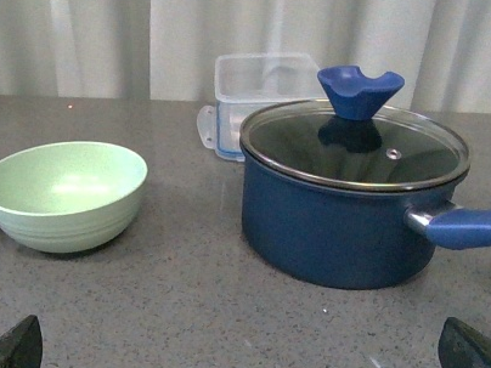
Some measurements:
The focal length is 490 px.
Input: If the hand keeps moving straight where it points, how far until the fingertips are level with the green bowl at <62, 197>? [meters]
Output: 0.316
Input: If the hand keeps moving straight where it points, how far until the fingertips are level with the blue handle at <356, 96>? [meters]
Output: 0.260
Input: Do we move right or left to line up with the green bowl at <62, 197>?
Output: left
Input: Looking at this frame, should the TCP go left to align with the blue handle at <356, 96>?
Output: No.
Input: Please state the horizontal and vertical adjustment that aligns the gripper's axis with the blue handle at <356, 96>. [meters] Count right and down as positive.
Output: (0.107, 0.024)
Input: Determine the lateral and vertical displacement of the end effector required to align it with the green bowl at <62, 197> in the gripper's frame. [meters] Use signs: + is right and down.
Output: (-0.126, 0.132)
